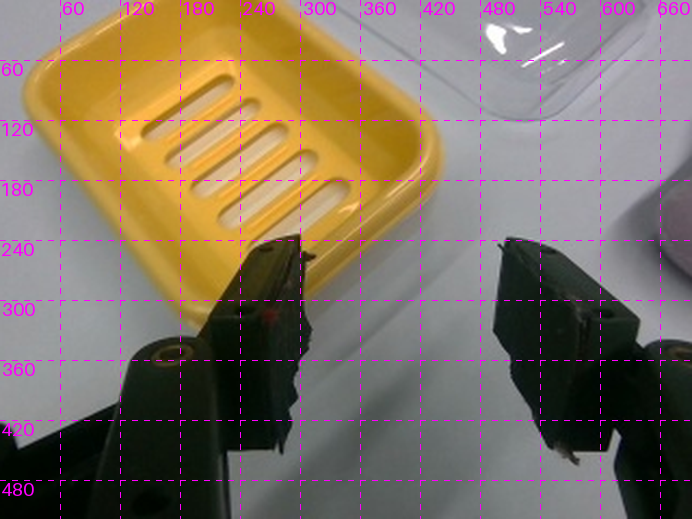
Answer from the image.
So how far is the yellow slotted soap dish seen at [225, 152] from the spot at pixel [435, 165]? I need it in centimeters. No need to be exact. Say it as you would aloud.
Eight centimetres
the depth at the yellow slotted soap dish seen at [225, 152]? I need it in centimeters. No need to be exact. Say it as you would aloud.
Eighteen centimetres
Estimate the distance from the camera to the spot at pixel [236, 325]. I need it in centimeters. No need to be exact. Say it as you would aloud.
Seven centimetres
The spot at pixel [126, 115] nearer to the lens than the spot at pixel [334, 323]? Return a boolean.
False
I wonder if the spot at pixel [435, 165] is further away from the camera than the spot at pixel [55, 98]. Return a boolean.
False
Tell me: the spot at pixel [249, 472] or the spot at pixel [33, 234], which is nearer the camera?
The spot at pixel [249, 472]
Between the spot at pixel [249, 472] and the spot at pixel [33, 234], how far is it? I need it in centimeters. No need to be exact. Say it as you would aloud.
Twelve centimetres
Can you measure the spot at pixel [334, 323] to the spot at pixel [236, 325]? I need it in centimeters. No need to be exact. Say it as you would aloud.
Eight centimetres
